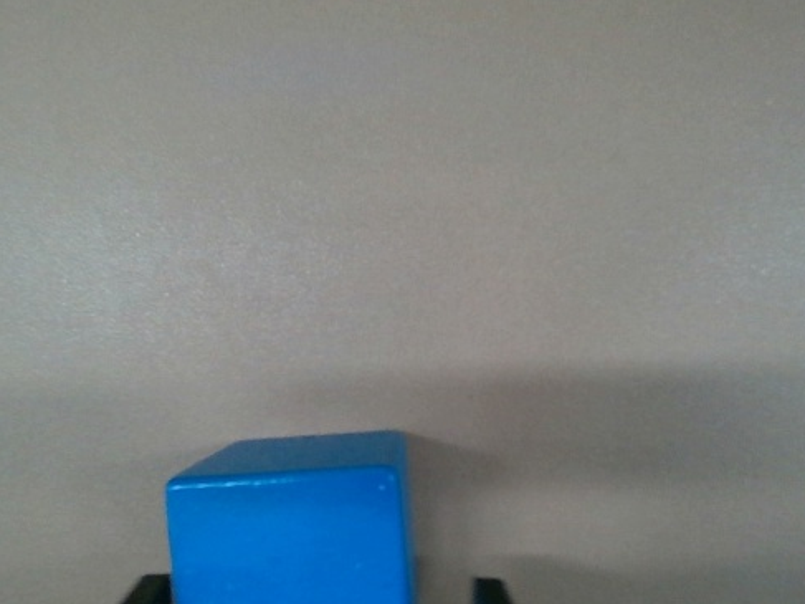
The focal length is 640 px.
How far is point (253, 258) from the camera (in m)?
0.175
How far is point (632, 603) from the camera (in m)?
0.172
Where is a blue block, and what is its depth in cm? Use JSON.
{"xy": [288, 527], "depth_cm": 12.4}
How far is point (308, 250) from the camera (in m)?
0.173
